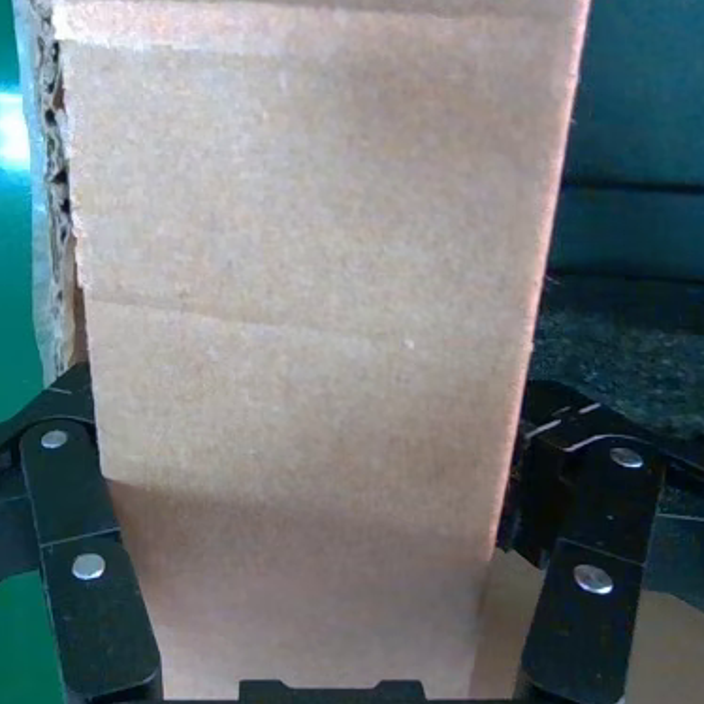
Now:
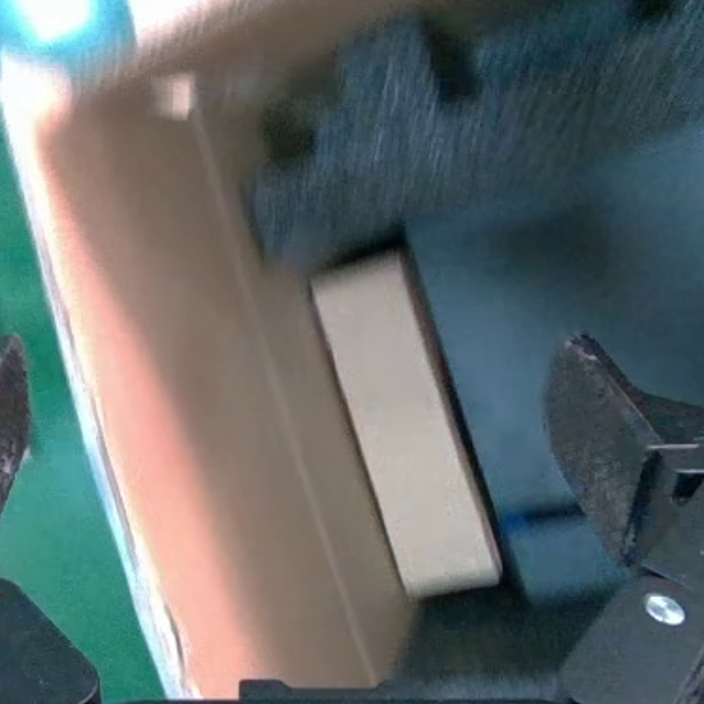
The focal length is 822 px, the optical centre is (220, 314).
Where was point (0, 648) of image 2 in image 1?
on the gripper
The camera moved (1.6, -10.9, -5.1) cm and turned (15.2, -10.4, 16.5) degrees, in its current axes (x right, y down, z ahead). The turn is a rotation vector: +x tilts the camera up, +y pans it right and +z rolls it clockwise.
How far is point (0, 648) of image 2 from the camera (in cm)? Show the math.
In image 1: it moves with the camera, so can't triangulate
Estimated depth: about 8.4 cm
